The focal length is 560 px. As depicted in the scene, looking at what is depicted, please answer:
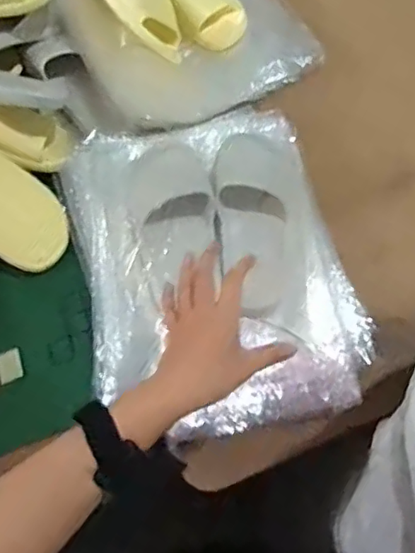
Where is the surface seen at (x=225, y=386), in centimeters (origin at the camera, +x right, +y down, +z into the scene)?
(1.7, 8.9, 47.4)

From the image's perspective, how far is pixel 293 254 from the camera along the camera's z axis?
28.03 inches

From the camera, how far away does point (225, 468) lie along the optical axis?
681 mm

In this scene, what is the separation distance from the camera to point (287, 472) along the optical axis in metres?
0.997

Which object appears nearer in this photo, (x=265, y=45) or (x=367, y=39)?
(x=265, y=45)

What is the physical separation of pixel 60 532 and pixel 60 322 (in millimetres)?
374

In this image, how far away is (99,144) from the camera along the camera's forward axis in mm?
832

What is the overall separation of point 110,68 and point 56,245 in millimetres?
270

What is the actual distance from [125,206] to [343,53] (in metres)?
0.573

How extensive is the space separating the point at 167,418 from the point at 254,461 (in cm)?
28.0

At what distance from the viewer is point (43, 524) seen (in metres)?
0.413

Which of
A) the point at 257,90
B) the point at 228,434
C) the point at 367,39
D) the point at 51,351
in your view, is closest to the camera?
the point at 228,434

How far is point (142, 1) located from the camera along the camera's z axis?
0.838m

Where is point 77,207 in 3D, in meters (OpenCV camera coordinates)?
(-0.172, -0.096, 0.780)

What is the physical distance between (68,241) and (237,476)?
1.233ft

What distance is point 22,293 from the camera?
786 millimetres

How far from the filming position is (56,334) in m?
0.759

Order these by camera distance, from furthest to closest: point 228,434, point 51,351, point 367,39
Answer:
point 367,39 → point 51,351 → point 228,434

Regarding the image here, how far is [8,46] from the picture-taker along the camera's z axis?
87.4cm

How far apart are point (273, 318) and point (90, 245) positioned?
10.25 inches

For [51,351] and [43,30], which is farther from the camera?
[43,30]

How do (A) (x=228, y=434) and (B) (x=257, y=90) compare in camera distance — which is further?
(B) (x=257, y=90)

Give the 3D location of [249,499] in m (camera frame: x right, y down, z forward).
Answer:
(0.078, 0.382, 1.008)
